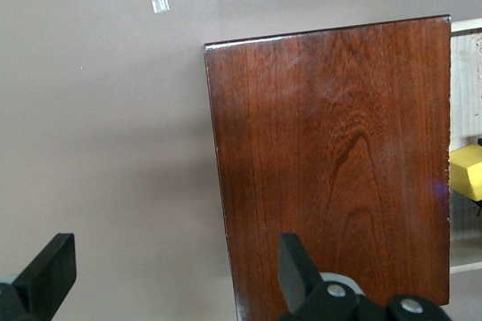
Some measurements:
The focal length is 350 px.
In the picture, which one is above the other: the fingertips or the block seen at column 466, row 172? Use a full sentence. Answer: The block seen at column 466, row 172 appears above the fingertips in the picture.
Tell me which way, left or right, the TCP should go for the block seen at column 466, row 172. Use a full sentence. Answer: From the hand's current position, the block seen at column 466, row 172 is to the right.
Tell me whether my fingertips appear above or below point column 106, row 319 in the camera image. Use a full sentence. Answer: The fingertips appear above point column 106, row 319 in the camera image.
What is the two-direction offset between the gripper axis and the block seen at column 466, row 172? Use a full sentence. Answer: It's 13.6 inches to the right and 1.5 inches down in the gripper's frame.
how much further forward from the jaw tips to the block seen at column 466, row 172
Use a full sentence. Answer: The forward offset of the block seen at column 466, row 172 from the gripper's fingertips along the gripper's axis is 10.4 inches.
